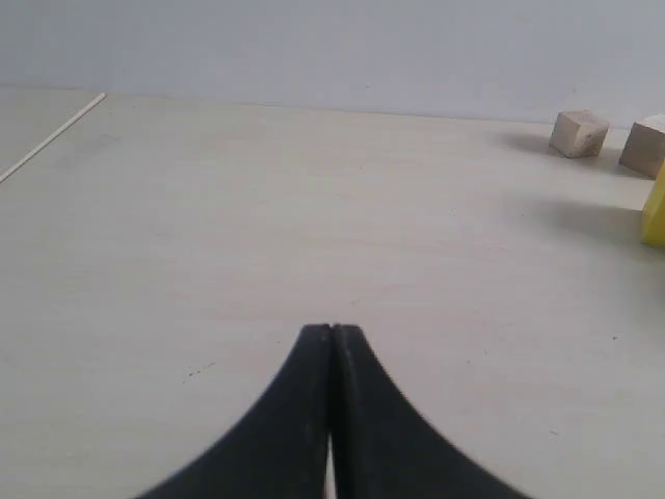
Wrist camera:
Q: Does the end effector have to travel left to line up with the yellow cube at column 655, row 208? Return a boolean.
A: false
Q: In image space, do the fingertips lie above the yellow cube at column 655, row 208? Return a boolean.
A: False.
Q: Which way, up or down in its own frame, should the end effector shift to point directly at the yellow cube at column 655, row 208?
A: Down.
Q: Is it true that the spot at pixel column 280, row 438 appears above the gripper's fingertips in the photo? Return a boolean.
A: False.
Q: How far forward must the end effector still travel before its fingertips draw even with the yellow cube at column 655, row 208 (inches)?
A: Approx. 12 inches.
